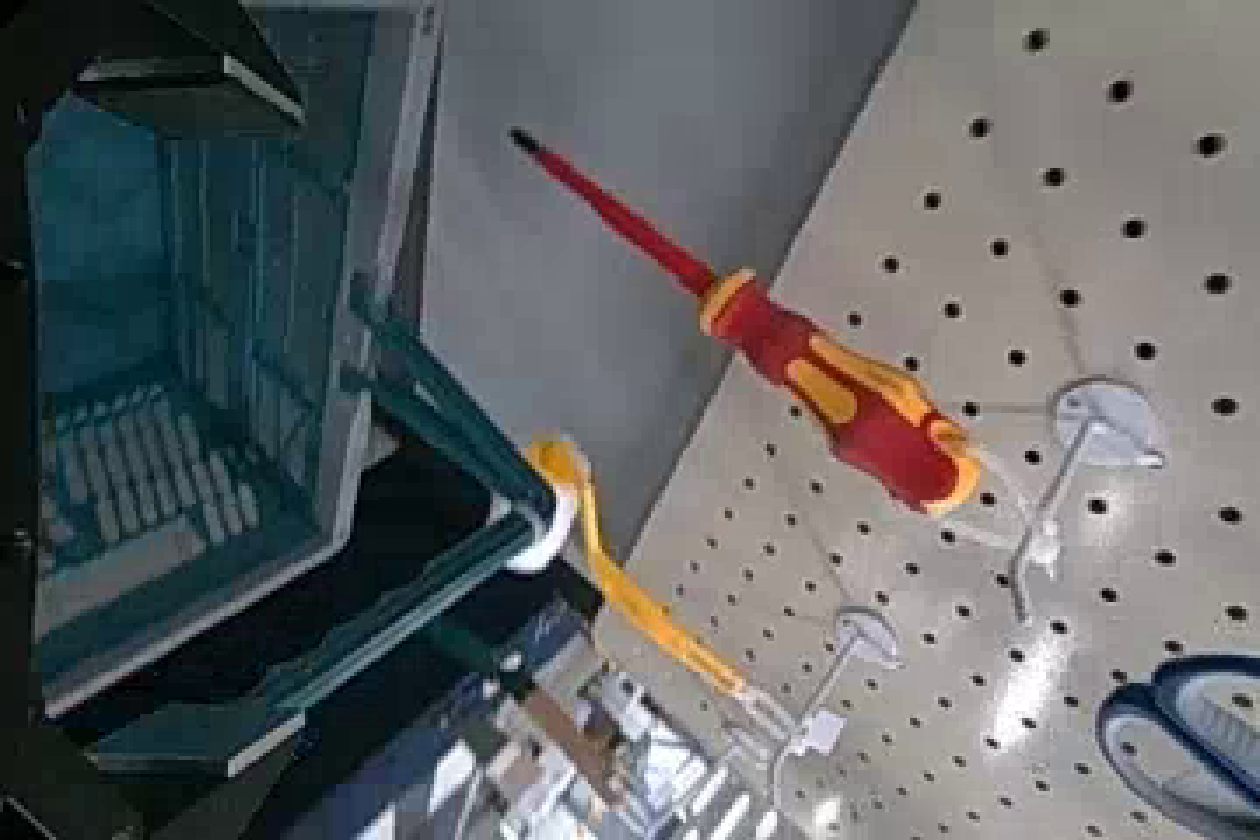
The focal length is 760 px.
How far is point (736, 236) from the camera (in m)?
0.36
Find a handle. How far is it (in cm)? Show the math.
Pixel: (897, 439)
Opposite edges: (726, 277), (960, 499)
Span in pixels = sqrt((960 - 726)**2 + (499 - 277)**2) = 323 px
Physical span ~ 9.8 cm
Distance = focal length * physical span / span in pixels = 760 * 9.8 / 323 = 23.1 cm
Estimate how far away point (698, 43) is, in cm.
33.1
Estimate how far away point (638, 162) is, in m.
0.38
